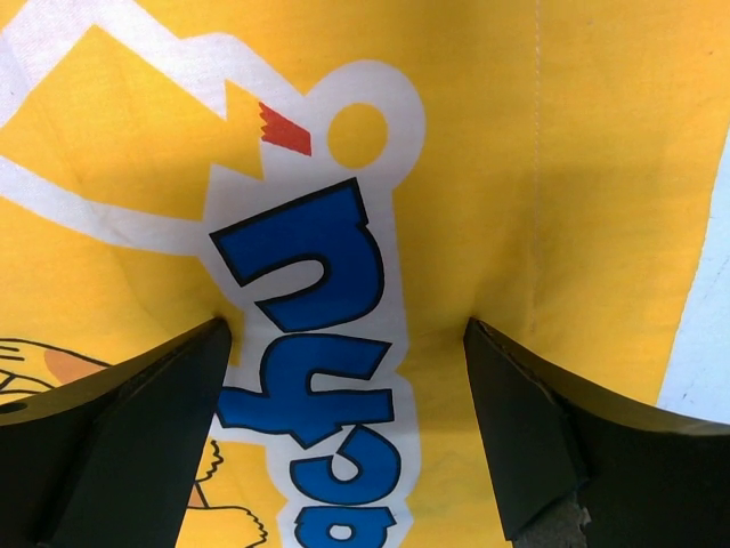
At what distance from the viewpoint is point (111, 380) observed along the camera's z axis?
9.0cm

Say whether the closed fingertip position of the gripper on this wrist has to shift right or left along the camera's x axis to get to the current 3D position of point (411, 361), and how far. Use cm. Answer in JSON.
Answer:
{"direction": "right", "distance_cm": 2.2}

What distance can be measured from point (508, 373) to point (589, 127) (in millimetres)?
64

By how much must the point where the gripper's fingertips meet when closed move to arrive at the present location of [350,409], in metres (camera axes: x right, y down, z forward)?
(0.001, 0.030, 0.013)

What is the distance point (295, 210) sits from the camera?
121 millimetres

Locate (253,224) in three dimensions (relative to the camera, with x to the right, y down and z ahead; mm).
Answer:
(-31, -16, 124)

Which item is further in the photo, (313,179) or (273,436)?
(273,436)

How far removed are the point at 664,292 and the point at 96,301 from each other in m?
0.176

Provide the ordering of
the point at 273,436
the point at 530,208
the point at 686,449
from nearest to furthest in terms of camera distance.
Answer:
1. the point at 686,449
2. the point at 530,208
3. the point at 273,436

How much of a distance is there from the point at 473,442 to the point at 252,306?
100mm

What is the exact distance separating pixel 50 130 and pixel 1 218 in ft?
0.107

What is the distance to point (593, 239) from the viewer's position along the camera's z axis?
5.00 inches

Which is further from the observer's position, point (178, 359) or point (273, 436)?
point (273, 436)

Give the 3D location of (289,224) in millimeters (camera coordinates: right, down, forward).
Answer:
(-21, -16, 124)

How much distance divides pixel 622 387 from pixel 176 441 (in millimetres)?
146

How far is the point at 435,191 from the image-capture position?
0.390 ft

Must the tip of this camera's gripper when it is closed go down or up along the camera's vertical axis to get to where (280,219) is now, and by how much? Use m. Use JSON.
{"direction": "up", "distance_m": 0.033}

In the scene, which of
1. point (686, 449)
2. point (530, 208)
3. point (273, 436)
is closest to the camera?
point (686, 449)

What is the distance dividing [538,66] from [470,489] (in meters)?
0.162

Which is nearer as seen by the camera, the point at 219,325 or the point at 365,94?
the point at 365,94

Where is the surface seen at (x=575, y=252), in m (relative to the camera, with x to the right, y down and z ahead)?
(0.061, -0.008, 0.129)

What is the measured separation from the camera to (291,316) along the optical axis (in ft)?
0.460

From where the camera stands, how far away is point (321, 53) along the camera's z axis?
0.333 feet

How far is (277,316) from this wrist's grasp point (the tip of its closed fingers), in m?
0.024

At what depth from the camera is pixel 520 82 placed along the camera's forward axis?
0.105 m

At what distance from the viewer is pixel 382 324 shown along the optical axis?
142 millimetres

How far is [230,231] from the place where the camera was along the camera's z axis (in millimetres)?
125
